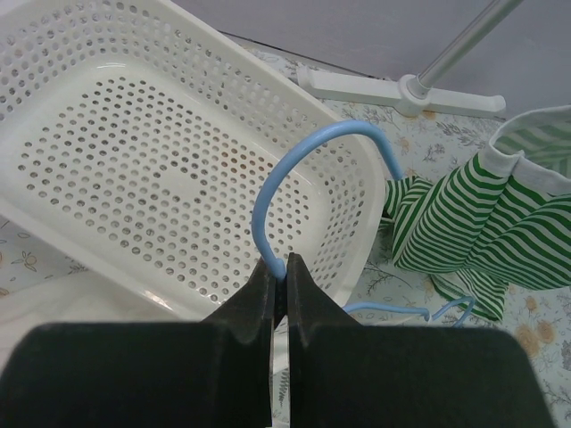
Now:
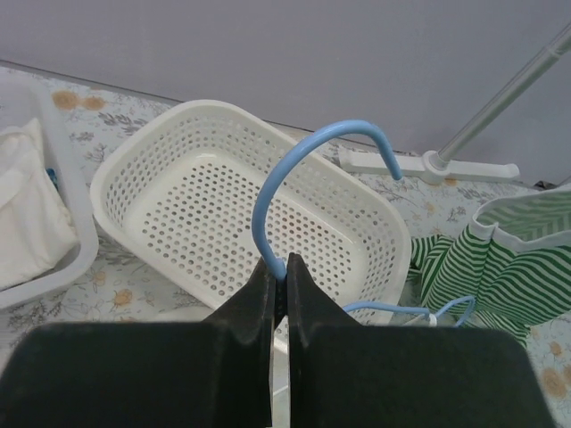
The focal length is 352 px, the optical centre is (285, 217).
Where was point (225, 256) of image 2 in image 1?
[142, 202]
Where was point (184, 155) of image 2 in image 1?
[81, 62]
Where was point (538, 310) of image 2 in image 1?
[553, 274]
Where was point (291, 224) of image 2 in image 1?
[233, 160]
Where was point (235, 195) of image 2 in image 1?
[159, 121]
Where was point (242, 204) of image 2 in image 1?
[167, 133]
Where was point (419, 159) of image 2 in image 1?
[395, 84]
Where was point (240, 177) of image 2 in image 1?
[165, 98]
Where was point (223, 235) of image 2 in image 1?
[140, 174]
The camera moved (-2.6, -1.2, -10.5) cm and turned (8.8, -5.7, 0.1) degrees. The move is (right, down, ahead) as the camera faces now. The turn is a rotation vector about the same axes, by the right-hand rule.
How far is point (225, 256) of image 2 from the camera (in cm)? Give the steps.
In image 1: (142, 202)
Lens distortion: small
With the camera's turn undone = (142, 202) rotated by (-8.8, 5.7, -0.1) degrees = (181, 256)
Parallax in x = 181 − 225 = -44 px
Pixels from centre = 181 − 285 = -104 px
Depth = (focal length × move right − pixels from centre × move ahead) / parallax = (352 × (-2.6) − (-104) × (-10.5)) / (-44) = (-915.2 − 1092) / (-44) = -2007.2 / (-44) = 45.6 cm
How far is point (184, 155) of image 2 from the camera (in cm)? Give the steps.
In image 1: (81, 62)
Lens distortion: small
With the camera's turn undone = (81, 62) rotated by (-8.8, 5.7, -0.1) degrees = (134, 129)
Parallax in x = 134 − 184 = -50 px
Pixels from centre = 134 − 285 = -151 px
Depth = (focal length × move right − pixels from centre × move ahead) / parallax = (352 × (-2.6) − (-151) × (-10.5)) / (-50) = (-915.2 − 1585.5) / (-50) = -2500.7 / (-50) = 50.0 cm
